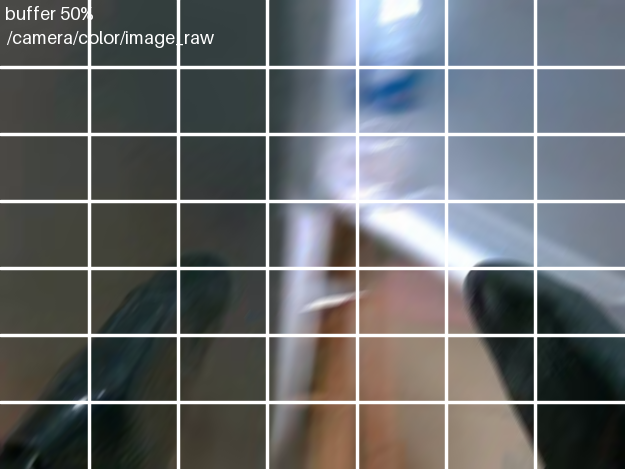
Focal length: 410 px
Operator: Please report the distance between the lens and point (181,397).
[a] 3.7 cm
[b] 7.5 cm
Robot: b
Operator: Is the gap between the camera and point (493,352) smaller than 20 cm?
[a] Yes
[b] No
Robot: a
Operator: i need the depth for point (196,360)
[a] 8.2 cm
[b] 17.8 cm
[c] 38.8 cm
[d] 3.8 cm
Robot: a
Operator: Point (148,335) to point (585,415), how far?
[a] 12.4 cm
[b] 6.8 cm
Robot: b
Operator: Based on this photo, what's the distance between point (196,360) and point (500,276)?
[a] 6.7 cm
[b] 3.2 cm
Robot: a
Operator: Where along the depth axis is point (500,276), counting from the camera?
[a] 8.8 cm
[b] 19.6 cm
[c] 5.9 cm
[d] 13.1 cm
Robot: a
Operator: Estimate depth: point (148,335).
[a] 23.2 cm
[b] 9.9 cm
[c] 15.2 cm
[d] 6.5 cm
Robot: d
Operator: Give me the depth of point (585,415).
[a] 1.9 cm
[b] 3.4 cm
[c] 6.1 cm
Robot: c
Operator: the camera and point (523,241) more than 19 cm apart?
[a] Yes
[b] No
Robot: a
